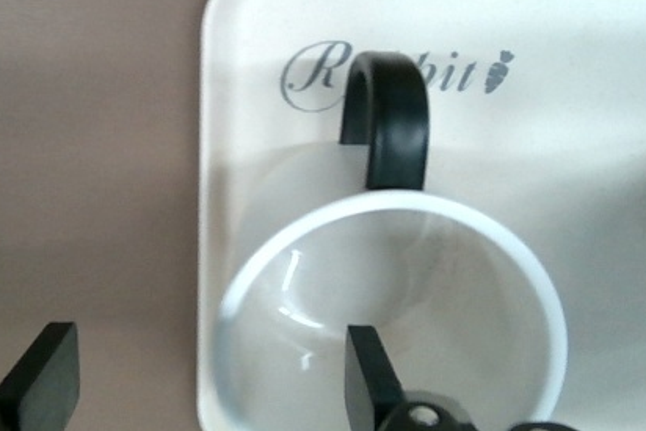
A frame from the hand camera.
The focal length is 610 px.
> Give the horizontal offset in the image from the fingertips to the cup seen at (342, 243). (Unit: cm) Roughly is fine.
5 right
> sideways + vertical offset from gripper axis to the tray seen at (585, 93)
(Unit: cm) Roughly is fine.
14 right / 7 up
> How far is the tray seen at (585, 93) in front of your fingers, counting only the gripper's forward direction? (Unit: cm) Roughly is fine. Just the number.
7
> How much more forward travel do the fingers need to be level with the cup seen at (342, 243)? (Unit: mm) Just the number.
78
